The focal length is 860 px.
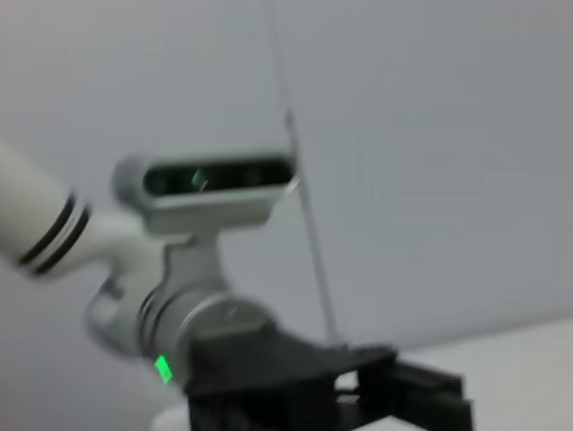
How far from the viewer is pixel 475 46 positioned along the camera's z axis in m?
0.857

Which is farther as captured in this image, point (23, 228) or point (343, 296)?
point (343, 296)

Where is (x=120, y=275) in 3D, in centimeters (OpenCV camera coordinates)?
(-10.9, 3.9, 56.8)

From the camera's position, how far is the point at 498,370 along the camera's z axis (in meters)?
0.804

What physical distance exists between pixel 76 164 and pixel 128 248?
0.311 metres

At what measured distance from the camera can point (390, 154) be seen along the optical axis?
86.8cm

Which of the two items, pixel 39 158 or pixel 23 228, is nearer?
pixel 23 228

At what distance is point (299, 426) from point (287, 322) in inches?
18.29

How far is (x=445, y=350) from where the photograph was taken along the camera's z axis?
2.896 ft

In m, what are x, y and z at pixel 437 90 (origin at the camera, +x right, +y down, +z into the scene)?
(0.152, -0.126, 0.861)

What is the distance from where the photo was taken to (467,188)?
876 millimetres

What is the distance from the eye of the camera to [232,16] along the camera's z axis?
0.840 meters

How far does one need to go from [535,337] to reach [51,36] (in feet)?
1.851

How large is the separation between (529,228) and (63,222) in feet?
1.708

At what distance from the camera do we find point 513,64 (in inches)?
33.91

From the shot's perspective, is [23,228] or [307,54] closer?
[23,228]

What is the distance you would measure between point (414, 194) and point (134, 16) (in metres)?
0.328

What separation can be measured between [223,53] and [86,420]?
385 millimetres

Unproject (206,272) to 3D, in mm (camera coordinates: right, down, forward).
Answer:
(-50, 36, 542)

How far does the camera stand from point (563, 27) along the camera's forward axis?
0.859 meters

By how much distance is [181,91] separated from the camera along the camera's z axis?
0.844m
